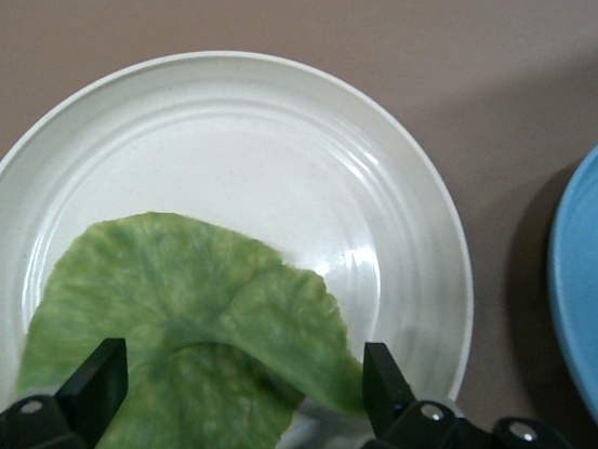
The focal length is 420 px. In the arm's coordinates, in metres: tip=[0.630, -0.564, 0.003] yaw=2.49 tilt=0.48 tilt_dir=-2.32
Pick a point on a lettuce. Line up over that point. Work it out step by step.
Lettuce: pixel (187, 342)
Where the gripper would land: (245, 363)
Gap right in the image ≈ -0.022 m
Gap up in the image ≈ 0.008 m
Image right, in the arm's axes = (cos(yaw), sin(yaw)) = (cos(2.49), sin(2.49)) = (-0.795, 0.606)
Image up, in the arm's axes = (-sin(yaw), cos(yaw)) = (-0.606, -0.795)
Move = gap right × image right + gap up × image up = -0.022 × (-0.795, 0.606) + 0.008 × (-0.606, -0.795) = (0.013, -0.020) m
Goal = tip + move = (0.630, -0.564) + (0.013, -0.020) = (0.643, -0.584) m
Length of the move = √(0.013² + (-0.020)²) = 0.024 m
Lined up before the move (within 0.02 m)? 0.024 ≥ 0.02, so no
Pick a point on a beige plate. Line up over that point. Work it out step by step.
Beige plate: pixel (247, 135)
Where the gripper would land: (245, 363)
Gap right in the image ≈ 0.000 m
Gap up in the image ≈ 0.103 m
Image right, in the arm's axes = (cos(yaw), sin(yaw)) = (cos(2.49), sin(2.49)) = (-0.795, 0.606)
Image up, in the arm's axes = (-sin(yaw), cos(yaw)) = (-0.606, -0.795)
Move = gap right × image right + gap up × image up = 0.000 × (-0.795, 0.606) + 0.103 × (-0.606, -0.795) = (-0.062, -0.082) m
Goal = tip + move = (0.630, -0.564) + (-0.062, -0.082) = (0.568, -0.646) m
Length of the move = √((-0.062)² + (-0.082)²) = 0.103 m
Lined up before the move (within 0.02 m)? 0.103 ≥ 0.02, so no
